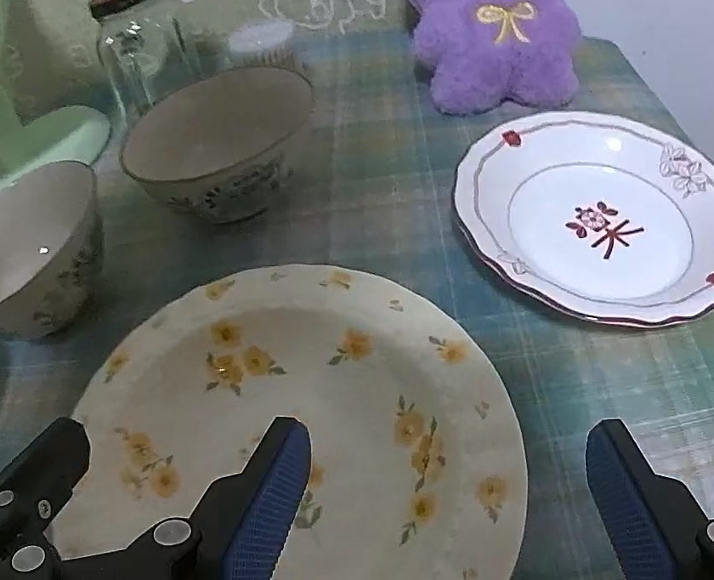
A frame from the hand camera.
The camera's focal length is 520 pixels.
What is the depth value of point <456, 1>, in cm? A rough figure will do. 34cm
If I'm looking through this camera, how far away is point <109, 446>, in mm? 216mm
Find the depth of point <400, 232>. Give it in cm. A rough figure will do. 31cm
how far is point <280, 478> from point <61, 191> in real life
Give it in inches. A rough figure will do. 11in
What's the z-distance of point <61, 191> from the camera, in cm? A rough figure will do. 30cm
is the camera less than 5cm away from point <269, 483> nope
